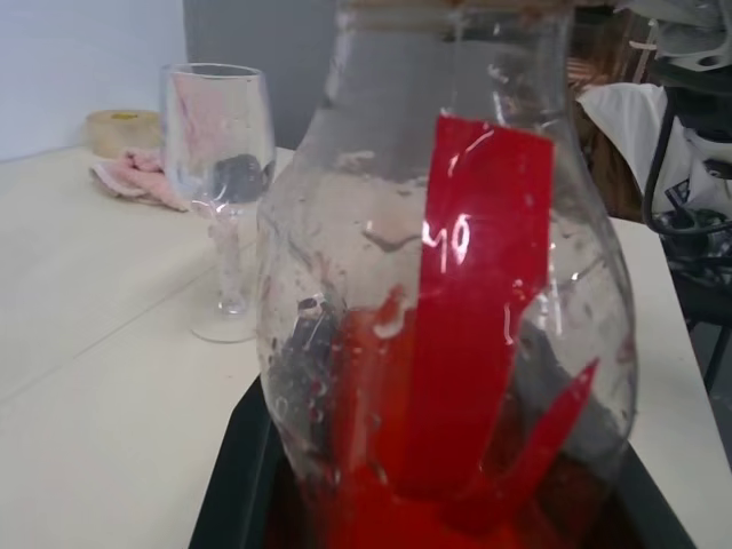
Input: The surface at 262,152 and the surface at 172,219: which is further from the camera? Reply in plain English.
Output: Of the surface at 262,152 and the surface at 172,219, the one sitting further away is the surface at 172,219.
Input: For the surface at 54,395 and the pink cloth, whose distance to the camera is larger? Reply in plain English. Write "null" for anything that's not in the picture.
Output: Looking at the surface at 54,395 and the pink cloth, the one further back is the pink cloth.
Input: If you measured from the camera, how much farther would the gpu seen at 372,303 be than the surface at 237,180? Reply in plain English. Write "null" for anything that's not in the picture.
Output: null
